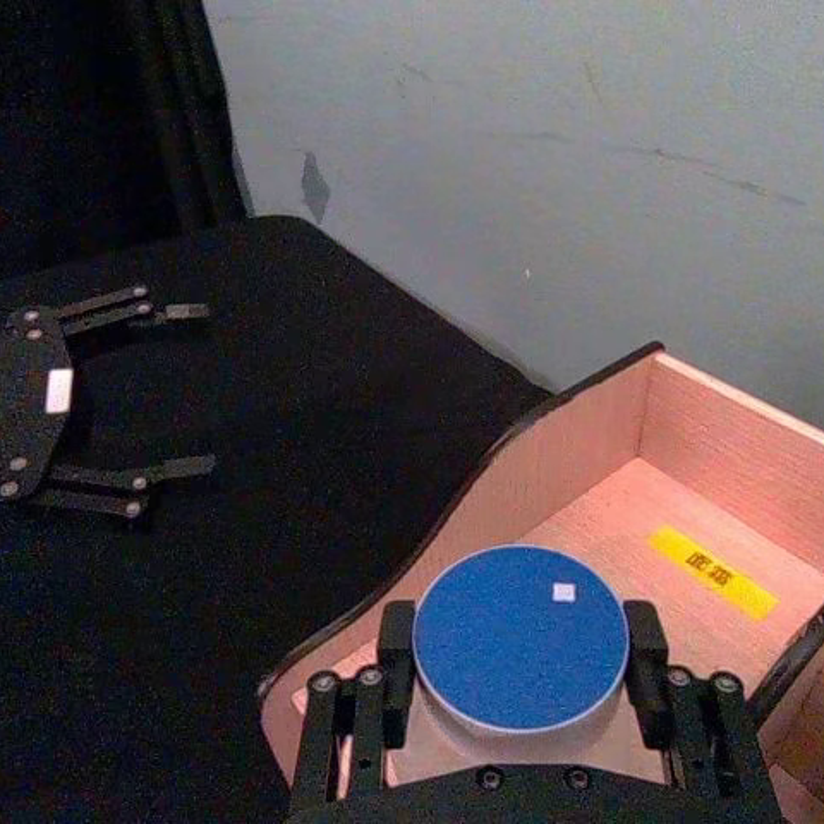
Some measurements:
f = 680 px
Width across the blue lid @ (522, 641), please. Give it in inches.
I'd say 1.8 inches.
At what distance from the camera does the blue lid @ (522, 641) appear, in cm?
It's about 14.3 centimeters away.
